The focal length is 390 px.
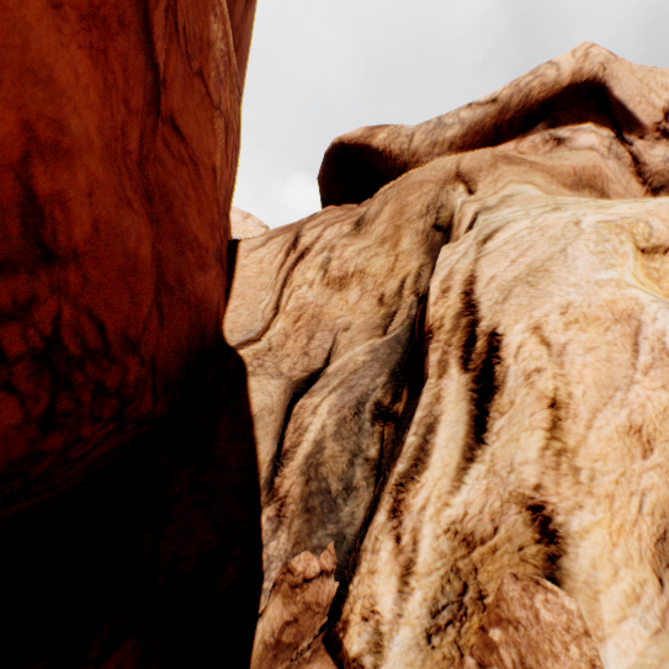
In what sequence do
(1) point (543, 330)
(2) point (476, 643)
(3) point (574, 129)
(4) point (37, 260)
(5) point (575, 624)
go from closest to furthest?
(5) point (575, 624) < (2) point (476, 643) < (4) point (37, 260) < (1) point (543, 330) < (3) point (574, 129)

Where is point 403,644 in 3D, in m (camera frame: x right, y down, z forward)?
(0.46, 2.07, 2.53)

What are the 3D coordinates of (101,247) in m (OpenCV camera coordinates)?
(-1.77, -0.66, 3.10)

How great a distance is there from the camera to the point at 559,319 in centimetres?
312

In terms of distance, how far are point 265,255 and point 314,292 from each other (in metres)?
1.66

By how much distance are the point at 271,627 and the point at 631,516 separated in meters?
3.29

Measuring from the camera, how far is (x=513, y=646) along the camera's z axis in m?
2.39

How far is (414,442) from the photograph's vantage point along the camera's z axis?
10.4ft

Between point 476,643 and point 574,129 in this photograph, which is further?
point 574,129

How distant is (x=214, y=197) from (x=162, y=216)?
49.6 inches

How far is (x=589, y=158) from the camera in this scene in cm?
739

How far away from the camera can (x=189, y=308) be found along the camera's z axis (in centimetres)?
498

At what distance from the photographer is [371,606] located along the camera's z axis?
106 inches

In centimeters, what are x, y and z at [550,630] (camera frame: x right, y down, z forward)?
(135, 184, 234)

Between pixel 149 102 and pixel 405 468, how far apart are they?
3562 millimetres

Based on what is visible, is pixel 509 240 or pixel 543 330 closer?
pixel 543 330

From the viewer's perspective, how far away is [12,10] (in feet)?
6.24

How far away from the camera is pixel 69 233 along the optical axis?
282 centimetres

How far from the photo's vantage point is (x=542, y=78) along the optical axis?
819cm

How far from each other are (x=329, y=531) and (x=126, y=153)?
157 inches

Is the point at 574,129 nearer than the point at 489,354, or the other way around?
the point at 489,354

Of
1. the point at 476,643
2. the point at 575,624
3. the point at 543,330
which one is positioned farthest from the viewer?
the point at 543,330

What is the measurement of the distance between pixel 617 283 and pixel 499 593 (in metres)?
2.70
